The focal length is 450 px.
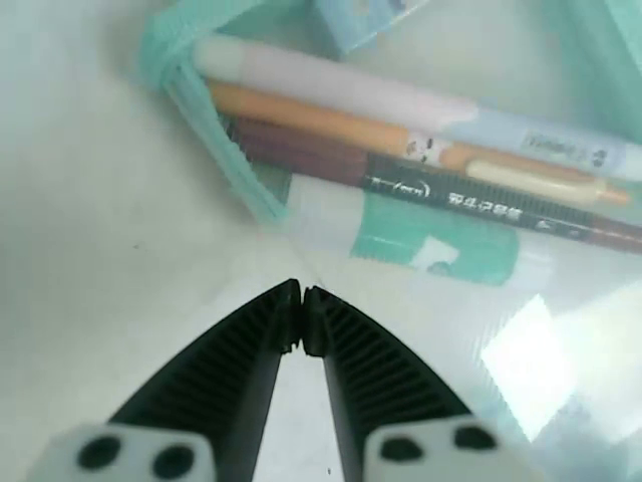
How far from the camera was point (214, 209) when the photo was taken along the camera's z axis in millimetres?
147

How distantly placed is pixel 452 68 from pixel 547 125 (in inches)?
1.44

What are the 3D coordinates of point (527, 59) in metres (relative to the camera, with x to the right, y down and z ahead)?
(0.070, -0.064, 0.160)

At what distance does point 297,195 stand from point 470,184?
0.060 metres

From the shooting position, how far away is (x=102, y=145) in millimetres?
138

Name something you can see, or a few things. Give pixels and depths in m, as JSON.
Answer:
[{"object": "pens", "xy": [421, 151], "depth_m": 0.147}]

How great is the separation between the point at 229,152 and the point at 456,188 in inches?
2.99

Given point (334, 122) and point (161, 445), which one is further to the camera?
point (334, 122)

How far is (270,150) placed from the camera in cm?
13.9

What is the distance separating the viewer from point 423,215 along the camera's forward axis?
0.499 feet

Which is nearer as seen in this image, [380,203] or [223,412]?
[223,412]

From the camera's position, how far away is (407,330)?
0.553ft

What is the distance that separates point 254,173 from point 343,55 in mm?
48

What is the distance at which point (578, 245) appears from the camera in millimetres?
174

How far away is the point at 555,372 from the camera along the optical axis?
0.182 m

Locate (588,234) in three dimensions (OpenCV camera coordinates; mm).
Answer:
(96, -3, 168)

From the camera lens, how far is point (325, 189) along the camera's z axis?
0.143 meters
